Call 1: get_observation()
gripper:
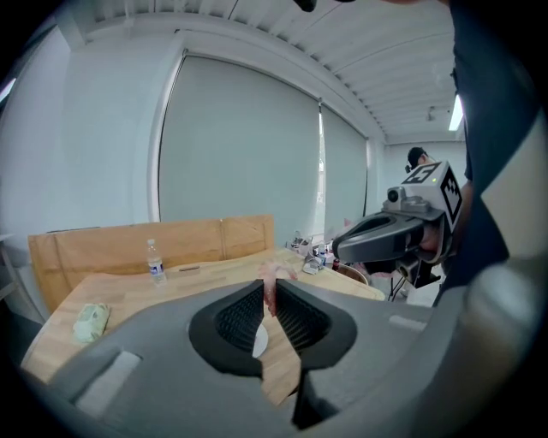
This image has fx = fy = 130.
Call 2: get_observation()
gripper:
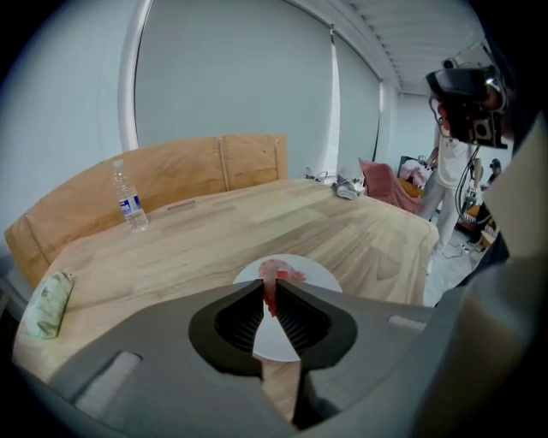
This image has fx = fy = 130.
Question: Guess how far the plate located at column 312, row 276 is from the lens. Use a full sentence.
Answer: The plate located at column 312, row 276 has a depth from the camera of 180 mm.

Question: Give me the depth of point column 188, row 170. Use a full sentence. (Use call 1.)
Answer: The distance from the camera to point column 188, row 170 is 856 mm.

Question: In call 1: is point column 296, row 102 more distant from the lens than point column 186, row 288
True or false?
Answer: true

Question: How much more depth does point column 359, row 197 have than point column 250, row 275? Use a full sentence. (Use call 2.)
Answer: The additional distance from the camera to point column 359, row 197, beyond point column 250, row 275, is 314 mm.

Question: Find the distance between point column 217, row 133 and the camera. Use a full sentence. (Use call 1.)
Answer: The picture puts point column 217, row 133 at a depth of 925 mm.

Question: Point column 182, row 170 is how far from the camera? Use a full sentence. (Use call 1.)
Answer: Relative to the camera, point column 182, row 170 sits at a depth of 830 mm.

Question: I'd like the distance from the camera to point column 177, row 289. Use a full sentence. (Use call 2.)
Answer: The distance from the camera to point column 177, row 289 is 168 mm.

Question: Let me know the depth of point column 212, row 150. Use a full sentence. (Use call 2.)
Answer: The distance between the lens and point column 212, row 150 is 539 mm.

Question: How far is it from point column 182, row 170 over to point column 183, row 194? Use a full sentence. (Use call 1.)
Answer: Measured in 3D, the distance from point column 182, row 170 to point column 183, row 194 is 183 mm.

